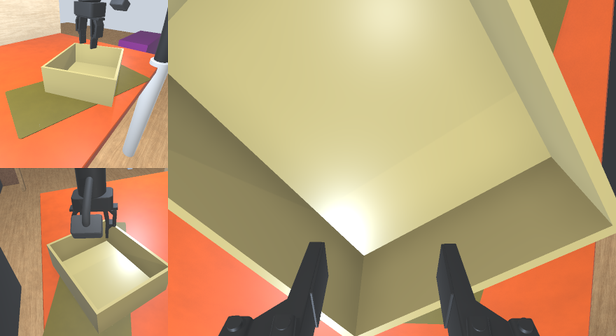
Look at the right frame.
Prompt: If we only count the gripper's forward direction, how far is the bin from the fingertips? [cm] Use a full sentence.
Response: Only counting the approach direction, the bin is forward of the fingertip plane by 12.9 cm.

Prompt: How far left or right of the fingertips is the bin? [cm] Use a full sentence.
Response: The arm's lateral step to align the jaws with the bin is 0.6 cm to the left.

